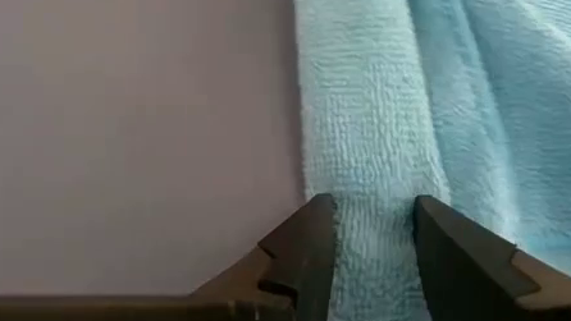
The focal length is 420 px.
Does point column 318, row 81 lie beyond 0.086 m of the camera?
Yes.
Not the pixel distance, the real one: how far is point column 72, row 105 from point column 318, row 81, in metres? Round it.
Around 0.07 m.
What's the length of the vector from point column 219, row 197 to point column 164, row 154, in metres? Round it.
Around 0.02 m.
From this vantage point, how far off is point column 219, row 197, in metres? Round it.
Around 0.12 m.
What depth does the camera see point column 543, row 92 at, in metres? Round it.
Around 0.12 m.
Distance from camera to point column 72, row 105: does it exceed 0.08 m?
Yes.
